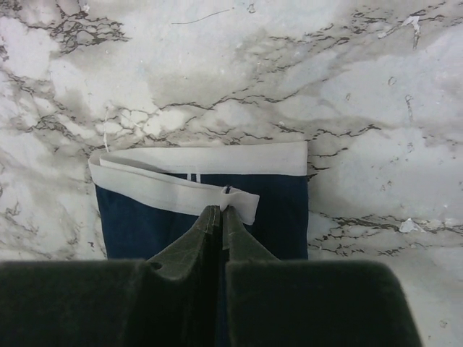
(1) Viewing the camera frame through a mirror by mistake, on which side of the gripper would the white waistband located at column 131, row 173 seem to be, left or right?
Solution: right
(2) Suppose the white waistband located at column 131, row 173 stays put and the gripper edges right from the camera's view. Does the gap between them shrink?
Solution: no
